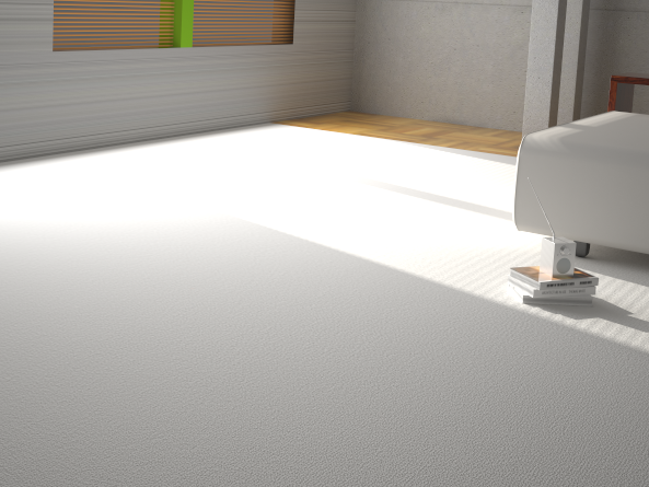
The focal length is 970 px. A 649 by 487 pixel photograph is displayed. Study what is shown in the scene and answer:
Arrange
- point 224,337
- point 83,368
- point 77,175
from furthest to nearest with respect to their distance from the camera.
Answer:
point 77,175, point 224,337, point 83,368

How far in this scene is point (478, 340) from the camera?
328cm

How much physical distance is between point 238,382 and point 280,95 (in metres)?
5.68

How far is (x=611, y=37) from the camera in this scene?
7935 millimetres

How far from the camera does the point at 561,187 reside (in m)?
4.30

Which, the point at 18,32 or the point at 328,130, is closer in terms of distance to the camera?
the point at 18,32

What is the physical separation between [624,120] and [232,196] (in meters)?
2.10

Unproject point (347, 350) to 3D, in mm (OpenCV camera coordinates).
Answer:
(69, 330, 3107)

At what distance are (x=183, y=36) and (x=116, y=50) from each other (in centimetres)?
72

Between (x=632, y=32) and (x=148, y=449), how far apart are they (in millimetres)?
6569

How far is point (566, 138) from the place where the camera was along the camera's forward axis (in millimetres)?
4345

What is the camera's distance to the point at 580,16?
7680 millimetres

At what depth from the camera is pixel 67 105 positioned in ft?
20.1

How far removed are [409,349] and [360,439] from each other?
0.68 metres

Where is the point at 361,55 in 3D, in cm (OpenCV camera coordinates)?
(36, -179, 915)

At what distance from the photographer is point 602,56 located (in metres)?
8.01

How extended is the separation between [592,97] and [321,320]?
5.46m

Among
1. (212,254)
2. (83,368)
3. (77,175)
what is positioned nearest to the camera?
(83,368)

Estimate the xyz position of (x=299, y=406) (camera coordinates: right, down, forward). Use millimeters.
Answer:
(-70, 432, 2682)

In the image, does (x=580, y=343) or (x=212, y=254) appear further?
(x=212, y=254)

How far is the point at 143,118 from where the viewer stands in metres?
6.78

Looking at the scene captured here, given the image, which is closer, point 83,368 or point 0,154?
point 83,368

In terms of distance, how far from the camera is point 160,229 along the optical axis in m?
4.43
